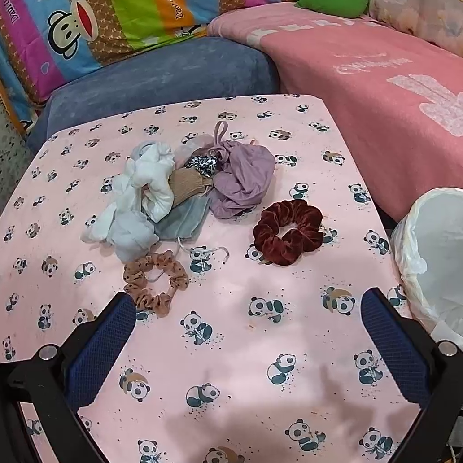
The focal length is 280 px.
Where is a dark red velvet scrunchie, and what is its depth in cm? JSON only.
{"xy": [303, 239], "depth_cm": 29.7}
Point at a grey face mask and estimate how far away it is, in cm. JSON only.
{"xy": [184, 221], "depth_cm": 33.6}
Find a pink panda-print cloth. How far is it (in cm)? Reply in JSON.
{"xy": [261, 391], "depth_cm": 21.7}
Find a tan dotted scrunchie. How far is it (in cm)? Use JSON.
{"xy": [134, 272], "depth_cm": 29.2}
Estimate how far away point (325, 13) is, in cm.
96.3
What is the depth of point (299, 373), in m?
0.225
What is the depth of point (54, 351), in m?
0.063
